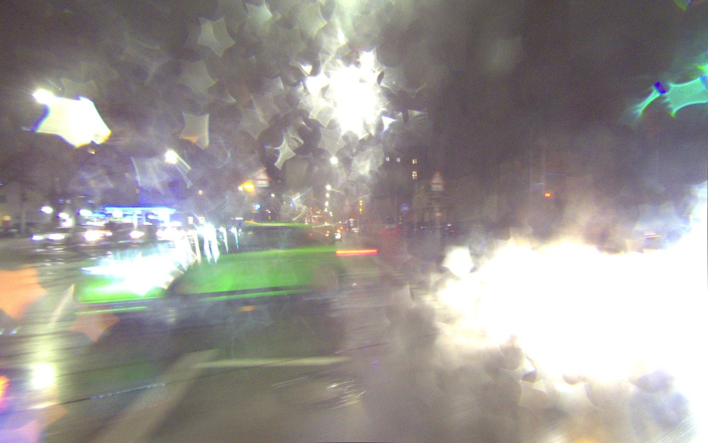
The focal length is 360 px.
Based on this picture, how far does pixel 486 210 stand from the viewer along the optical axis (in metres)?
35.7

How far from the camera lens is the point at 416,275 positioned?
924 centimetres

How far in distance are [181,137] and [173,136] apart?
44cm

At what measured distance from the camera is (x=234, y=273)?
556 cm

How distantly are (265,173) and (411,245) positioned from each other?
958 centimetres

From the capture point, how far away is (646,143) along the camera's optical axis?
3732 centimetres

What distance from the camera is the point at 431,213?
1732 inches

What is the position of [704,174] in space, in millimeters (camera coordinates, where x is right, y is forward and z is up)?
(37118, 38771, 5049)

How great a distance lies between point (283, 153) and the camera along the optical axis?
68.4 feet

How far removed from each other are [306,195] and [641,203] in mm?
44829

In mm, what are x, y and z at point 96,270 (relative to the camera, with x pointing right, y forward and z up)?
(-7156, 9985, -1232)

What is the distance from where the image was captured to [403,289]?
24934 mm

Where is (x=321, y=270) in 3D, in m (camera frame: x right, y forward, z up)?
(-0.59, 6.13, -0.75)

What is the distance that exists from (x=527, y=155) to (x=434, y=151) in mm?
23069

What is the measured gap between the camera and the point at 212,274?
532 cm

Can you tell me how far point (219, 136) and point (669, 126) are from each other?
142 ft

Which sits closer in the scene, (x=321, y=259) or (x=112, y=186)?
(x=321, y=259)

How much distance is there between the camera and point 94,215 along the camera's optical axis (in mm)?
64377

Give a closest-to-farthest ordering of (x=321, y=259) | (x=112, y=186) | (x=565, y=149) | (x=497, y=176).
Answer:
1. (x=321, y=259)
2. (x=565, y=149)
3. (x=497, y=176)
4. (x=112, y=186)

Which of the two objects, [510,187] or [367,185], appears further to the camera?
[367,185]

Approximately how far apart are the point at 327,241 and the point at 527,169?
23408 mm

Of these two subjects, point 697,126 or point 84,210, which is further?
point 84,210

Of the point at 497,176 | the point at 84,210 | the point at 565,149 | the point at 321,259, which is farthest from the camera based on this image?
the point at 84,210
